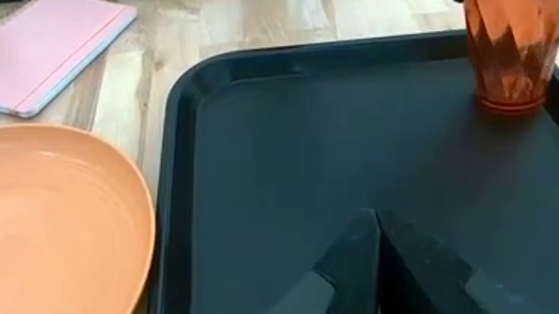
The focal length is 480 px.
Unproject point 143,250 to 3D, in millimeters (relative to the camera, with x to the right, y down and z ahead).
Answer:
(-90, 62, 333)

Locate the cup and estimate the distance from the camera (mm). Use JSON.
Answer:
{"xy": [521, 9], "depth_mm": 335}

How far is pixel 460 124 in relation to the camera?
1.324 ft

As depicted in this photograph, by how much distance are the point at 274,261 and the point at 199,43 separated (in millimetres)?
264

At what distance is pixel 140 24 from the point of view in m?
0.533

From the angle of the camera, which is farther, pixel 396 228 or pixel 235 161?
pixel 235 161

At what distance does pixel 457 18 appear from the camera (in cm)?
50.7

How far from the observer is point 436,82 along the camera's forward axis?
1.446ft

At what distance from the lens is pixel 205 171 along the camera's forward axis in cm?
38.9

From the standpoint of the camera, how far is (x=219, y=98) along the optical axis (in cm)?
44.4

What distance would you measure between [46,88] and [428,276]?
0.462 m

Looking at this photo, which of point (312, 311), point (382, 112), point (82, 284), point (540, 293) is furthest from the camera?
point (382, 112)

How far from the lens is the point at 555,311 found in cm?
29.2

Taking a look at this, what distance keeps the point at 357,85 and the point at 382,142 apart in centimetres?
7.4

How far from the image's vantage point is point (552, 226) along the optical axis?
0.330 m

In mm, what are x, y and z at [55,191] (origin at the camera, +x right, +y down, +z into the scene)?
(-171, 26, 389)

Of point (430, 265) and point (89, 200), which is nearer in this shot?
point (430, 265)

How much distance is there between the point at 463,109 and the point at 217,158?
21.8cm
